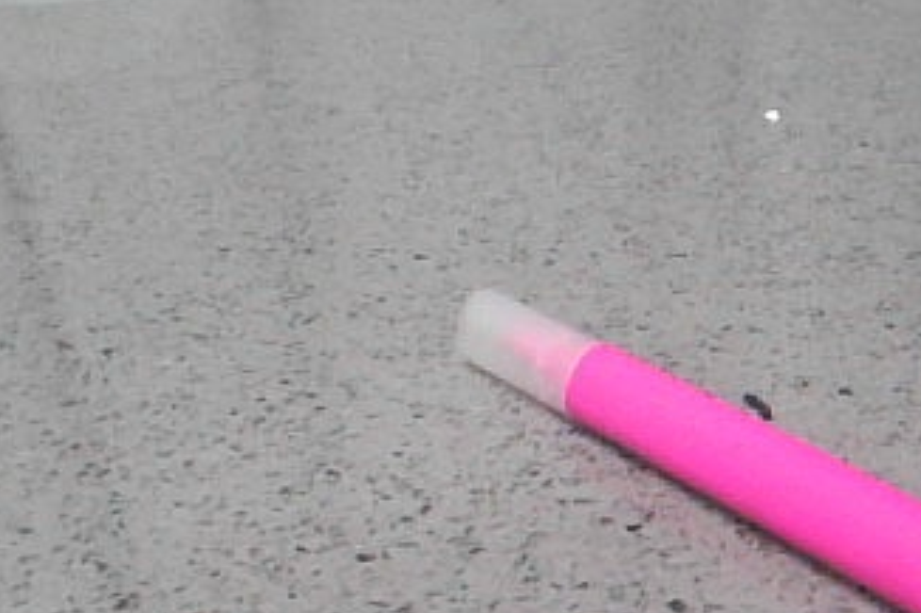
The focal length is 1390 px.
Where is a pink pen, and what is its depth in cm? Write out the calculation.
Pixel: (755, 467)
Edges: (726, 510), (774, 427)
Apparent size = sqrt((774 - 726)**2 + (510 - 427)**2) = 96 px
Real size ~ 1.6 cm
Distance from the camera = focal length * real size / apparent size = 1390 * 1.6 / 96 = 23.2 cm
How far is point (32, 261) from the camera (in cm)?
33.7
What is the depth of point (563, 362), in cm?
25.9
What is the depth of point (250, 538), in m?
0.237
